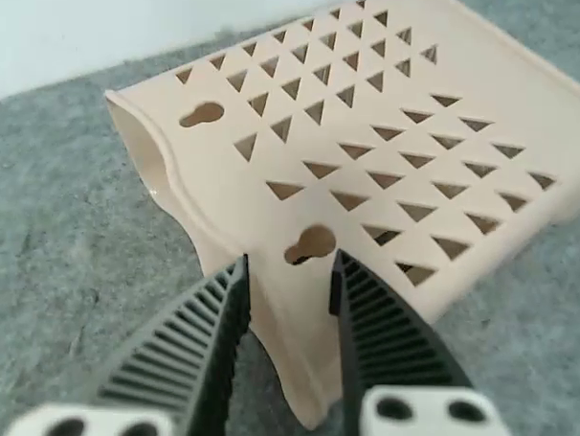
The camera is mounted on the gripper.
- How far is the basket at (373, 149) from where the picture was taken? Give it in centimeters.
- 18 centimeters.
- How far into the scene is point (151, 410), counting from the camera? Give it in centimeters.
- Around 8 centimeters.
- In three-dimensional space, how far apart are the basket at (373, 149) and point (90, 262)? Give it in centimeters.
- Straight line: 15 centimeters.
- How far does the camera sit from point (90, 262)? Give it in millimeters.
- Close to 225 millimeters.
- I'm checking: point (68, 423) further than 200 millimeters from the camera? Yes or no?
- no
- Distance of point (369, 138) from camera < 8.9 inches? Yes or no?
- yes
